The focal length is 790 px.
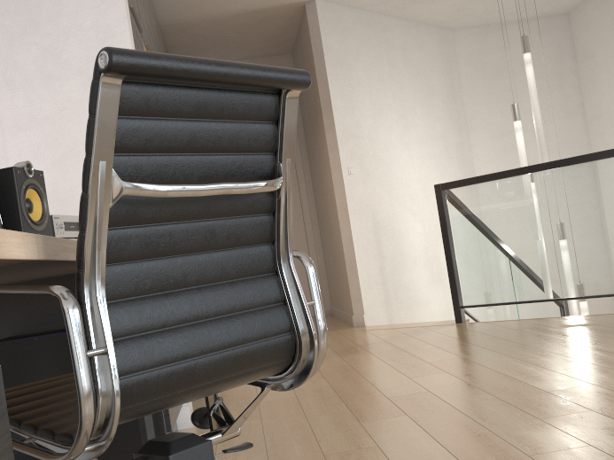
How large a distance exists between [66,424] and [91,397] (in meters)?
0.17

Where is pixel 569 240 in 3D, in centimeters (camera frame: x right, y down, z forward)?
(167, 7, 513)

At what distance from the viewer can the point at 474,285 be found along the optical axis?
5.57m

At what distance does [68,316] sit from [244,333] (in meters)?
0.38

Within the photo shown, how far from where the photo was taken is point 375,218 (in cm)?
670

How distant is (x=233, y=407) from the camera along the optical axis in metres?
3.63

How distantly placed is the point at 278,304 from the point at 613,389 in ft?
6.09

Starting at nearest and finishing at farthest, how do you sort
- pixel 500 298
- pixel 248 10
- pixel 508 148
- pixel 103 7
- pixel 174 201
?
pixel 174 201, pixel 103 7, pixel 500 298, pixel 248 10, pixel 508 148

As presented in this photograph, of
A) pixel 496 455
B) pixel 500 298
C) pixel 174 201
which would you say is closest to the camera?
pixel 174 201

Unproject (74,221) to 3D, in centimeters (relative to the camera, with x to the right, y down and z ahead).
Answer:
(-86, -3, 287)

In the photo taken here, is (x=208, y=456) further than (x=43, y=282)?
No

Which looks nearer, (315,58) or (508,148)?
(315,58)

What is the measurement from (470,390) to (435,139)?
470cm

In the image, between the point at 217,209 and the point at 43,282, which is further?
the point at 43,282

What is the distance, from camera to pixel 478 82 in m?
8.22

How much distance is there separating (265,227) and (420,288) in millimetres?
5722

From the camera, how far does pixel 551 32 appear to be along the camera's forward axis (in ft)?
27.3

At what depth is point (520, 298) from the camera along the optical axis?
536 centimetres

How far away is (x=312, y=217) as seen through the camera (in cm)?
800

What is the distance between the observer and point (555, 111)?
27.2 feet

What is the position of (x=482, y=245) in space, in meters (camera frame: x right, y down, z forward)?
(1.21, 0.11, 5.51)

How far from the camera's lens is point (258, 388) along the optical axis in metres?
4.06

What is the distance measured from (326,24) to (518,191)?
7.44ft
